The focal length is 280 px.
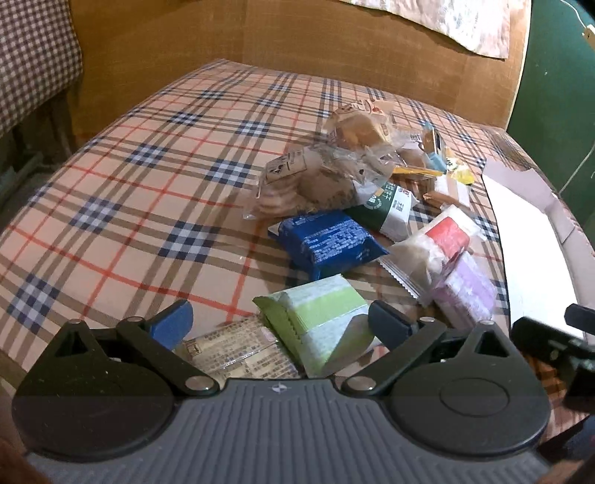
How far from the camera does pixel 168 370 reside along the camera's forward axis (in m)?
0.07

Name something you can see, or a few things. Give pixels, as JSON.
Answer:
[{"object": "green pack", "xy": [320, 328]}, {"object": "box", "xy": [528, 238]}, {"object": "clear-wrapped brown pack", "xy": [238, 350]}]

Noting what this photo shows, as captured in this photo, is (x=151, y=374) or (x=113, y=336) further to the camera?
(x=113, y=336)

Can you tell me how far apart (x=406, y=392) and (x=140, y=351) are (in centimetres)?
7.6

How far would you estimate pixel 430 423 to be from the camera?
44mm

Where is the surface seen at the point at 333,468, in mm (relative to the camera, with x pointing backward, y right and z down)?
(-37, 8, 39)

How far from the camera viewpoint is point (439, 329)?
8.9 centimetres

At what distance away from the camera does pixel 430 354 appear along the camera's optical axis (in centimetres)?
8.0

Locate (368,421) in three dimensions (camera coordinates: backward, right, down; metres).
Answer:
(-0.048, 0.016, 0.037)

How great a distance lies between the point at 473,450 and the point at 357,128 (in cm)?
27.7

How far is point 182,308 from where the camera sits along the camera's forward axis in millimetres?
123

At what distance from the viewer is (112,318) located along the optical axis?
0.16 meters

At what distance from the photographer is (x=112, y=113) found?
0.84m

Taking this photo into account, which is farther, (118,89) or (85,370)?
(118,89)

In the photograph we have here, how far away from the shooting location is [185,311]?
0.407 ft

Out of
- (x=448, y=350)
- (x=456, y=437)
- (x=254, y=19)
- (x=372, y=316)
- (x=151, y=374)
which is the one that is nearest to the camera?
(x=456, y=437)

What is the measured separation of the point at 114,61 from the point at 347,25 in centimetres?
81.8

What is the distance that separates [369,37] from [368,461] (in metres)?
0.89
